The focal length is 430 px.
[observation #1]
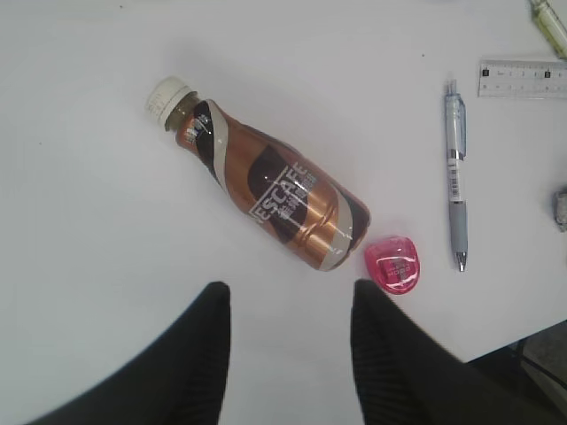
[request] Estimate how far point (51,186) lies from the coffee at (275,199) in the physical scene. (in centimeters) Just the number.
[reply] 16.4
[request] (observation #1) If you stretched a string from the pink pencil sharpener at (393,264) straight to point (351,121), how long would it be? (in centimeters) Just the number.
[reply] 11.3
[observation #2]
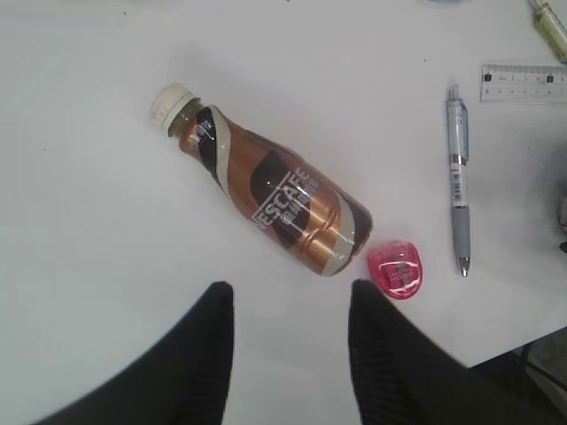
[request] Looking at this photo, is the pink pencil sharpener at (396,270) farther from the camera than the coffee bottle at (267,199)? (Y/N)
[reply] Y
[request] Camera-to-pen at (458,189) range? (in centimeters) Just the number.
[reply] 33.9
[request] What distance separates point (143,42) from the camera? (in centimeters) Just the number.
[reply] 32.0
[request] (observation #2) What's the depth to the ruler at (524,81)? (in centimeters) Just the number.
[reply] 34.8
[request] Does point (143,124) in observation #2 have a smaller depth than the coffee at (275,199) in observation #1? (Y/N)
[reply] N
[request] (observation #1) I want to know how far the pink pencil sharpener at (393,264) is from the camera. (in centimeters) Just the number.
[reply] 32.7
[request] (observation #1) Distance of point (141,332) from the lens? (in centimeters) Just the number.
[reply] 32.3
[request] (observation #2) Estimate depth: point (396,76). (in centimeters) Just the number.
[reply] 34.1
